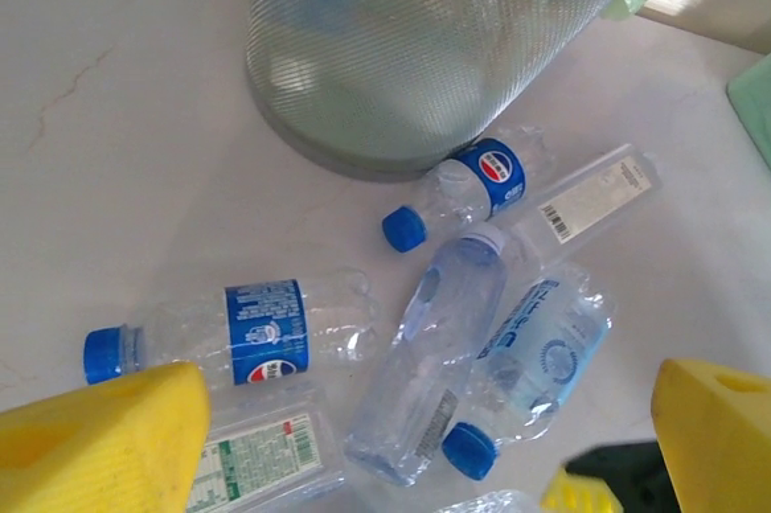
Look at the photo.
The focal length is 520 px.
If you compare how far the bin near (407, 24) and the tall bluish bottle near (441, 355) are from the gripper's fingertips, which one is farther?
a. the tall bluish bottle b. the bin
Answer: a
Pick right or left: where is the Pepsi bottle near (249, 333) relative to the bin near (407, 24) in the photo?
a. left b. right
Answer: a
